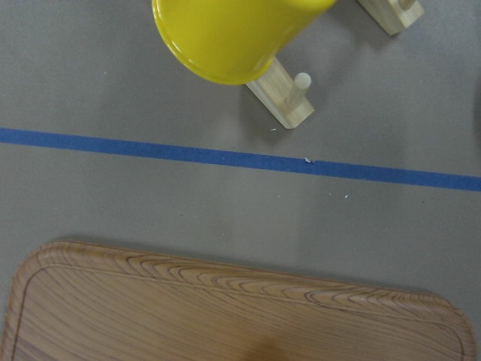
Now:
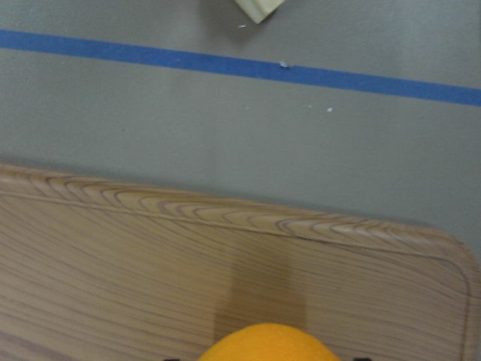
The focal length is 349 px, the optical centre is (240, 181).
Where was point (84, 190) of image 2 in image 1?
[155, 268]
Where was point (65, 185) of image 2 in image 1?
[141, 263]
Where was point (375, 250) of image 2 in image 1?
[384, 315]
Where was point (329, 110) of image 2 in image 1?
[345, 196]
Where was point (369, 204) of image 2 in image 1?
[380, 274]
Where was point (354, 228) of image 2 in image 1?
[367, 297]
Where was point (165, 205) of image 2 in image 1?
[217, 280]
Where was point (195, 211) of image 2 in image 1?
[241, 285]
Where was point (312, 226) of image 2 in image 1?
[333, 297]
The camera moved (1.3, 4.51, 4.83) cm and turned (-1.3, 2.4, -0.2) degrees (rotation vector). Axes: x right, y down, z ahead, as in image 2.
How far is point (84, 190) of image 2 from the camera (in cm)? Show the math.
Match in image 1: (155, 268)
Lens distortion: small
Without the rotation = (155, 268) rotated by (1.3, -2.4, 0.2) degrees = (140, 260)
Parallax in y = 260 − 190 = 70 px
Pixels from centre = 260 − 181 = 79 px
Depth = (focal length × move down − pixels from centre × move ahead) / parallax = (349 × 4.51 − 79 × 4.83) / 70 = (1573.99 − 381.57) / 70 = 1192.42 / 70 = 17.0 cm
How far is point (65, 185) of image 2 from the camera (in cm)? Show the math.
Match in image 1: (141, 263)
Lens distortion: small
Without the rotation = (141, 263) rotated by (1.3, -2.4, 0.2) degrees = (125, 255)
Parallax in y = 255 − 185 = 70 px
Pixels from centre = 255 − 181 = 74 px
Depth = (focal length × move down − pixels from centre × move ahead) / parallax = (349 × 4.51 − 74 × 4.83) / 70 = (1573.99 − 357.42) / 70 = 1216.57 / 70 = 17.4 cm
